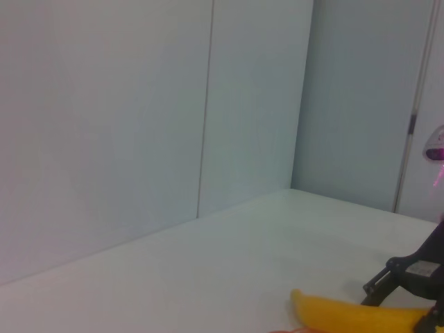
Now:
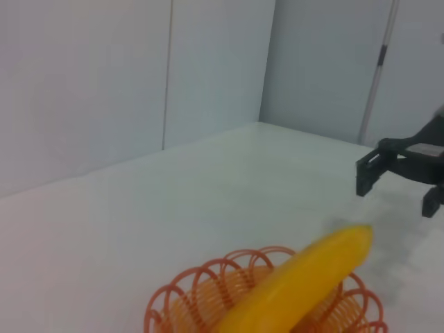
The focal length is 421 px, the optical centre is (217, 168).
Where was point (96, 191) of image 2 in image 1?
[132, 261]
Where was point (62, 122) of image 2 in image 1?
[104, 194]
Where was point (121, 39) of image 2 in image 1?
[160, 117]
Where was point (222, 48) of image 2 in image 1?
[253, 120]
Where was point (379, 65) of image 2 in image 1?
[409, 134]
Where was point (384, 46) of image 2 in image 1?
[414, 116]
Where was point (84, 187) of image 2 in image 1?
[121, 257]
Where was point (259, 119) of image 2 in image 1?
[291, 185]
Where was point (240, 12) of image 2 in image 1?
[270, 87]
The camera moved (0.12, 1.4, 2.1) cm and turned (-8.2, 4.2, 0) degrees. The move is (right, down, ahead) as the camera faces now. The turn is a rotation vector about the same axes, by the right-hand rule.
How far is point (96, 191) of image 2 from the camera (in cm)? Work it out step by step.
Match in image 1: (132, 261)
Lens distortion: small
Corrected for the turn = (132, 261) rotated by (8.2, -4.2, 0) degrees = (101, 200)
Parallax in y = 200 - 191 = 9 px, too small to triangulate
Depth by eye ≈ 58.1 cm
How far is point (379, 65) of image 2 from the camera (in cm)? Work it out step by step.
Match in image 1: (409, 134)
Lens distortion: small
Corrected for the turn = (409, 134) rotated by (8.2, -4.2, 0) degrees = (377, 74)
Parallax in y = 74 - 65 = 9 px, too small to triangulate
Depth by eye ≈ 101.1 cm
